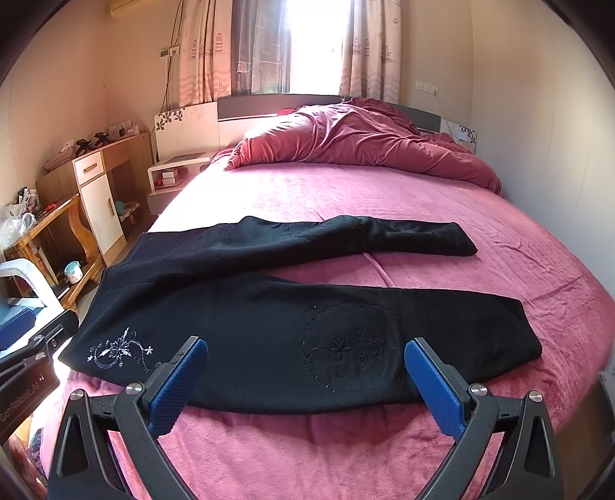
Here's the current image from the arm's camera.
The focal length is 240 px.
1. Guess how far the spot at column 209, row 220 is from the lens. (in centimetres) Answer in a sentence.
The distance from the camera to the spot at column 209, row 220 is 56.2 cm.
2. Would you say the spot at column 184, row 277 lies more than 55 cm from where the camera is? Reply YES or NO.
NO
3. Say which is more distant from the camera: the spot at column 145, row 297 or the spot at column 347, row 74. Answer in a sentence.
Of the spot at column 145, row 297 and the spot at column 347, row 74, the camera is farther from the spot at column 347, row 74.
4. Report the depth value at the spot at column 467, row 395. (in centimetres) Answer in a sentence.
The spot at column 467, row 395 has a depth from the camera of 6.2 cm.
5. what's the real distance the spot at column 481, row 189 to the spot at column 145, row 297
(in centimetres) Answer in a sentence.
The spot at column 481, row 189 and the spot at column 145, row 297 are 150.2 cm apart.
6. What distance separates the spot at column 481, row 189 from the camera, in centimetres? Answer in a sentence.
Seen from the camera, the spot at column 481, row 189 lies at a depth of 100.5 cm.
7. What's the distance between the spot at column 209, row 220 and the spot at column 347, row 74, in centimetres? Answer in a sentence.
The Euclidean distance from the spot at column 209, row 220 to the spot at column 347, row 74 measures 163.4 cm.
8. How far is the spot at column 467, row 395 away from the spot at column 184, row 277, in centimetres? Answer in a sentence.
The segment joining the spot at column 467, row 395 and the spot at column 184, row 277 has a length of 37.6 cm.
